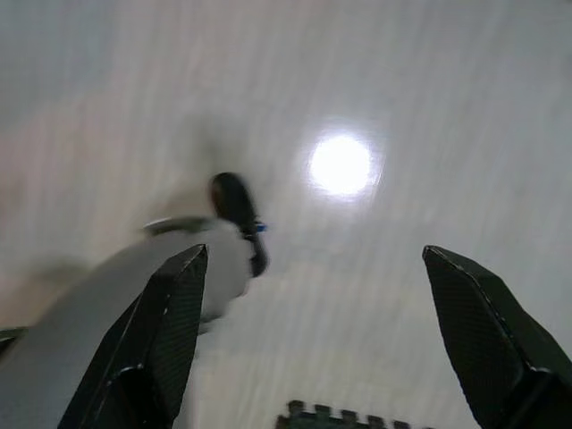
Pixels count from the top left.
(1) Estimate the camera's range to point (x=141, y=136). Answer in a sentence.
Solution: Measured from the camera, point (x=141, y=136) is 25.0 inches away.
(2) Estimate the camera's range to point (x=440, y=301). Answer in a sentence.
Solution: Measured from the camera, point (x=440, y=301) is 4.1 inches away.
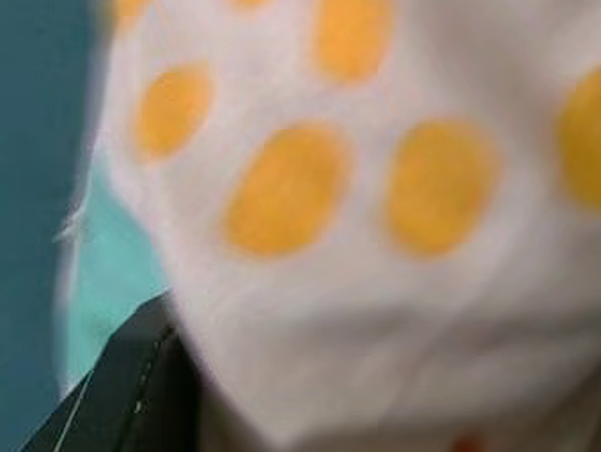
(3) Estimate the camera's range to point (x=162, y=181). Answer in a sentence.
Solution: Measured from the camera, point (x=162, y=181) is 3.3 inches away.
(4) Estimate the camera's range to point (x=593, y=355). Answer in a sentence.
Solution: Measured from the camera, point (x=593, y=355) is 3.0 inches away.
